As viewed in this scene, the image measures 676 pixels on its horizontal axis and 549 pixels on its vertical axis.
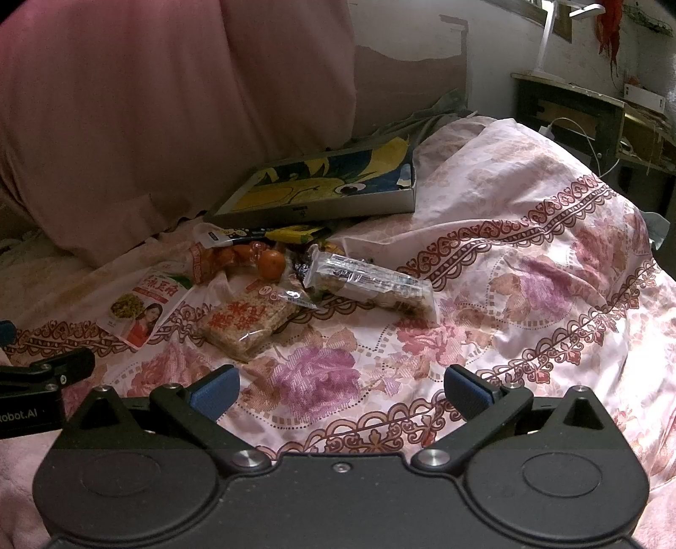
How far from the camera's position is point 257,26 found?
40.2 cm

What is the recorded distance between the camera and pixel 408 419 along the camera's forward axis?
0.243 meters

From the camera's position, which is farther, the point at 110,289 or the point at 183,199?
the point at 183,199

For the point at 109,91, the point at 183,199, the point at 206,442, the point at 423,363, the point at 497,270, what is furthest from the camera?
the point at 183,199

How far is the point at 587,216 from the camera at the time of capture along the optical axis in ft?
1.160

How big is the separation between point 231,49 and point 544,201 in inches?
23.77

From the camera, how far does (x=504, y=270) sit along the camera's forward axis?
1.107 feet

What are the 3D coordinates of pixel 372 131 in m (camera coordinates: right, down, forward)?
(0.075, -0.395, 0.709)

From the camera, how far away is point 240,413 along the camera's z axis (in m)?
0.250

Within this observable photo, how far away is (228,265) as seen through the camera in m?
0.388

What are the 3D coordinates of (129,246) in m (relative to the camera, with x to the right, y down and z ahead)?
(-0.353, -0.074, 0.434)

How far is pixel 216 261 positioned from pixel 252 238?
0.062 m

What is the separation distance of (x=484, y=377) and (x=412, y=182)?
0.320 metres

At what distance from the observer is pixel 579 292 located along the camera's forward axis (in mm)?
317

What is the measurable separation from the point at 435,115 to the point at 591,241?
53.9 cm

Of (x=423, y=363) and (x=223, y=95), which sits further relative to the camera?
(x=223, y=95)

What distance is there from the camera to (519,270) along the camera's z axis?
33.4cm

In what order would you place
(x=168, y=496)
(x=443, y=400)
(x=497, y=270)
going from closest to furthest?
1. (x=168, y=496)
2. (x=443, y=400)
3. (x=497, y=270)

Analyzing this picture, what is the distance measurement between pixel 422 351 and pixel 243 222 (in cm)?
34.1

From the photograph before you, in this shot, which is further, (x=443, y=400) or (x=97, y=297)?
(x=97, y=297)

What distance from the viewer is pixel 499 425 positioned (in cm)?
6.7

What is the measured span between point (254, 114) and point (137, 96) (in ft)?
0.838

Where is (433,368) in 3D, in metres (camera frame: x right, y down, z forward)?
(0.086, 0.073, 0.287)
